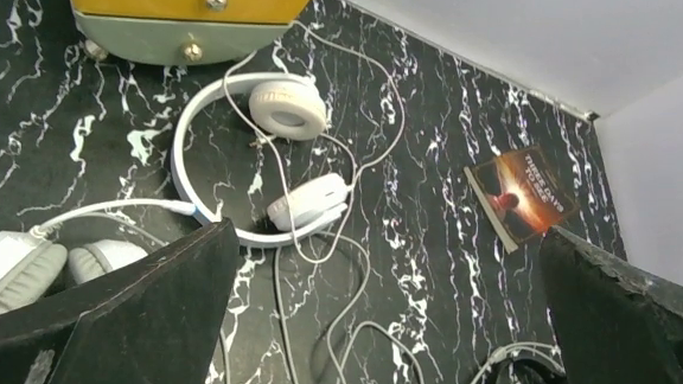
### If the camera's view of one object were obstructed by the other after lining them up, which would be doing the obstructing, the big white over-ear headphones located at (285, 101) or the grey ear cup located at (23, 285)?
the grey ear cup

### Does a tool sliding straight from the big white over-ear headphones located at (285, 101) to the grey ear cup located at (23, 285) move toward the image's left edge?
yes

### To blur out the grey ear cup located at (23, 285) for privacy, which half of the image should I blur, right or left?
left

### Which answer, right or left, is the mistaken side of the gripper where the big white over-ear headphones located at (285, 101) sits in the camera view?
right

